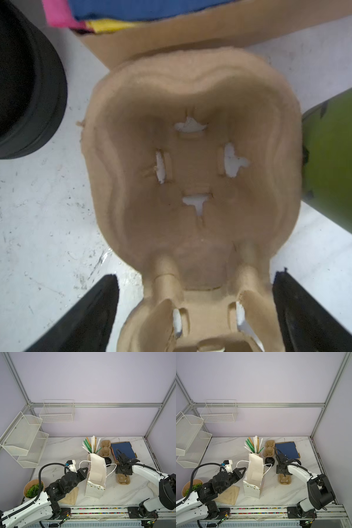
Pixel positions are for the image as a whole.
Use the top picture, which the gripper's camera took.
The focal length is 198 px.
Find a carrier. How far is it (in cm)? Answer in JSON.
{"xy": [190, 152], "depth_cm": 13.2}
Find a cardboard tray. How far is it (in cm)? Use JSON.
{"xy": [174, 33], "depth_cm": 9.2}
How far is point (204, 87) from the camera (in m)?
0.082
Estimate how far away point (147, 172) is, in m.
0.115
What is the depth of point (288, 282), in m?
0.084
